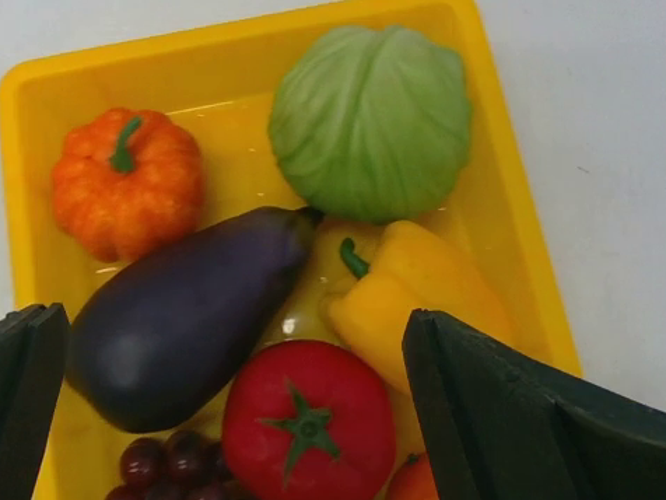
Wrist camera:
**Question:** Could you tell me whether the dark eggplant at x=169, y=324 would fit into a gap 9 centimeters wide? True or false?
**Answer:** True.

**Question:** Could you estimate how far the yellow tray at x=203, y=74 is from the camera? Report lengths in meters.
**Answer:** Looks like 0.332 meters.

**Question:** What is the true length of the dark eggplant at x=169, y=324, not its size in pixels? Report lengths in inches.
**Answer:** Roughly 5.2 inches at its longest.

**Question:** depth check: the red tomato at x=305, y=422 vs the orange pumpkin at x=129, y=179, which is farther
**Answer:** The orange pumpkin sits farther back.

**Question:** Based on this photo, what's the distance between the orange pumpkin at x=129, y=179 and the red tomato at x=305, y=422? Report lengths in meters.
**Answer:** ~0.142 meters

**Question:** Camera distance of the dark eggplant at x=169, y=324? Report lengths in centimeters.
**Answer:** It's roughly 26.7 centimeters from the lens.

